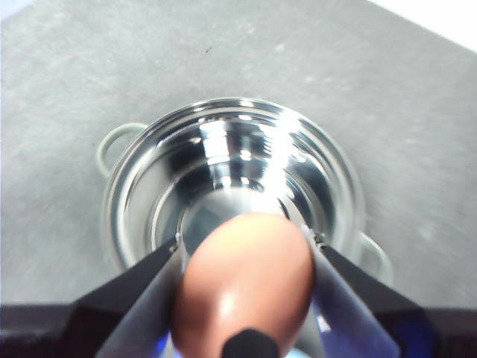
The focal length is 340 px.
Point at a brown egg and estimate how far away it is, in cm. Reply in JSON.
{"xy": [247, 279], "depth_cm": 9.4}
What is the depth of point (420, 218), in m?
0.438
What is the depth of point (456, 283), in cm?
40.3
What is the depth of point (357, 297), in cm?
8.6
